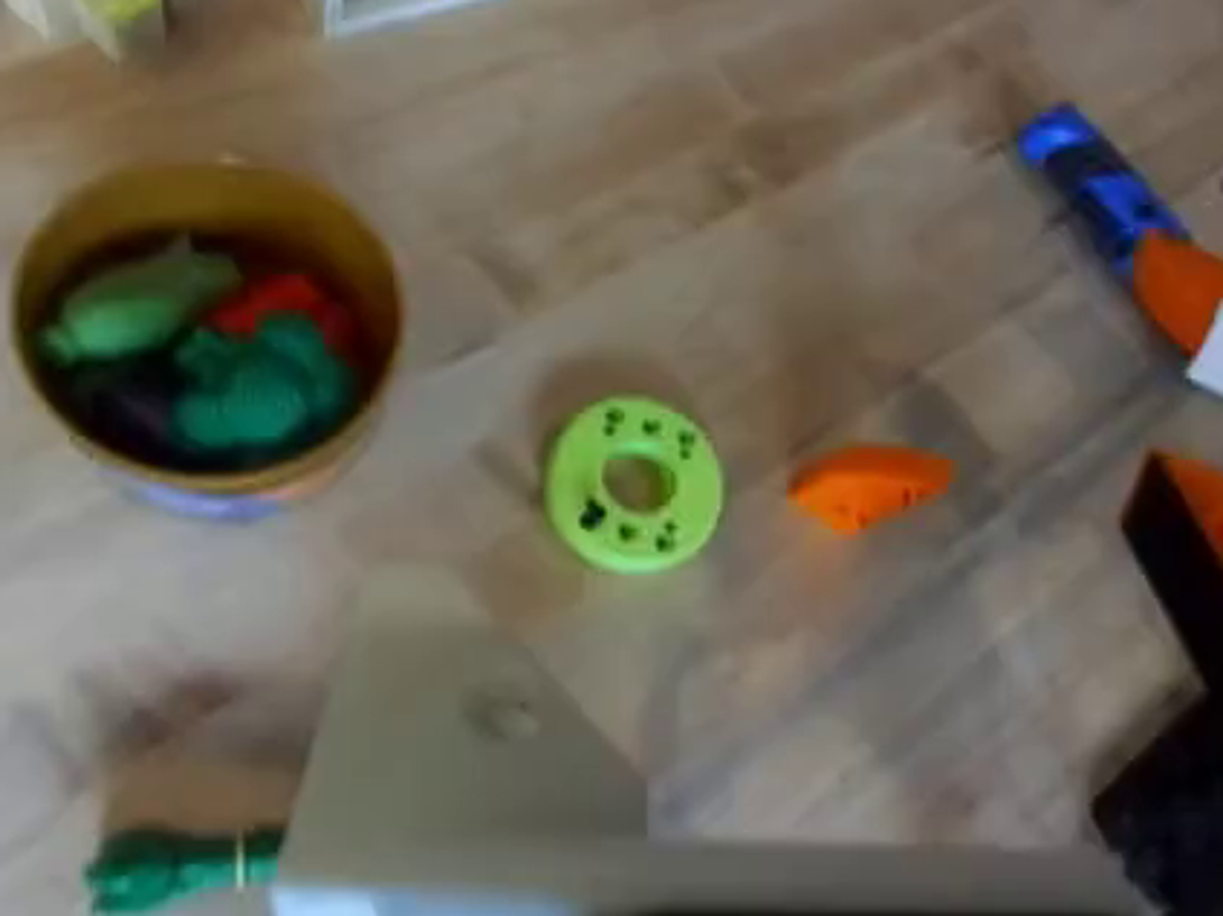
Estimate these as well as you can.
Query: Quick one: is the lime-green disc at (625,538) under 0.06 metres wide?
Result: no
